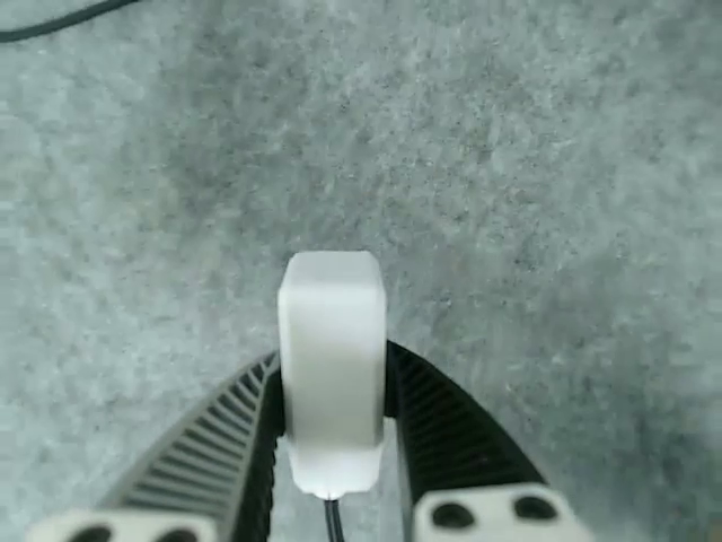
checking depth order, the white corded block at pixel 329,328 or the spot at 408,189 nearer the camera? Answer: The white corded block at pixel 329,328
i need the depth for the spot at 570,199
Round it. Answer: 16 centimetres
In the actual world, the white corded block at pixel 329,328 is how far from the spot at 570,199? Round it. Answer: 10 centimetres
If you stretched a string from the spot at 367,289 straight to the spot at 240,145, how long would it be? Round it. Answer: 10 centimetres
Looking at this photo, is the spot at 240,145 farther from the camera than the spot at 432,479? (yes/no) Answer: Yes
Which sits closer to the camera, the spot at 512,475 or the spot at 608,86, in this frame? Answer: The spot at 512,475
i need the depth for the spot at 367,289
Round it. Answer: 11 centimetres
